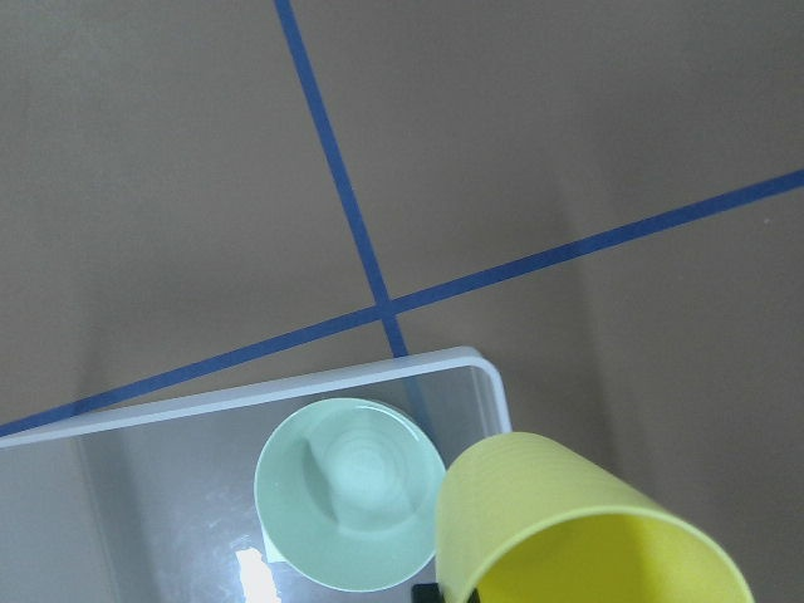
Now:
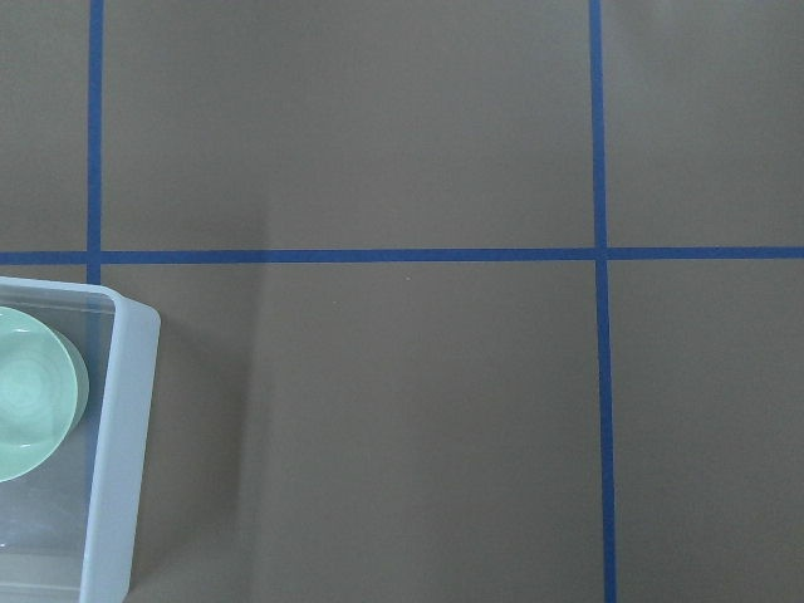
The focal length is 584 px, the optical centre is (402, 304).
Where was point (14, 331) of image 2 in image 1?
[335, 413]
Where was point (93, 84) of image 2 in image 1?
[320, 117]
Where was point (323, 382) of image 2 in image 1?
[695, 376]
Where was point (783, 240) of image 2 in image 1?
out of view
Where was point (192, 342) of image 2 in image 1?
[525, 372]
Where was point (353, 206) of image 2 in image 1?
[670, 150]
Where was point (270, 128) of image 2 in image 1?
[536, 91]
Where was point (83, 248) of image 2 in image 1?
[371, 302]
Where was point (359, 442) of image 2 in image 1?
[762, 435]
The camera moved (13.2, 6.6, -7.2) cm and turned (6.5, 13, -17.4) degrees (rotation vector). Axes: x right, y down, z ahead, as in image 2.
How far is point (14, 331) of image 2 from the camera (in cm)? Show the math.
In image 1: (335, 413)
Lens distortion: small
Without the rotation = (335, 413) rotated by (-6.5, -13, 17.4) degrees = (149, 443)
Parallax in x = 149 − 14 = 135 px
Pixels from centre = 149 − 402 = -253 px
Depth = (focal length × move right − pixels from centre × move ahead) / parallax = (584 × 13.2 − (-253) × (-7.2)) / 135 = (7708.8 − 1821.6) / 135 = 5887.2 / 135 = 43.6 cm
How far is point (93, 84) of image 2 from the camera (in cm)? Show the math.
In image 1: (320, 117)
Lens distortion: small
Without the rotation = (320, 117) rotated by (-6.5, -13, 17.4) degrees = (237, 144)
Parallax in x = 237 − 93 = 144 px
Pixels from centre = 237 − 402 = -165 px
Depth = (focal length × move right − pixels from centre × move ahead) / parallax = (584 × 13.2 − (-165) × (-7.2)) / 144 = (7708.8 − 1188) / 144 = 6520.8 / 144 = 45.3 cm
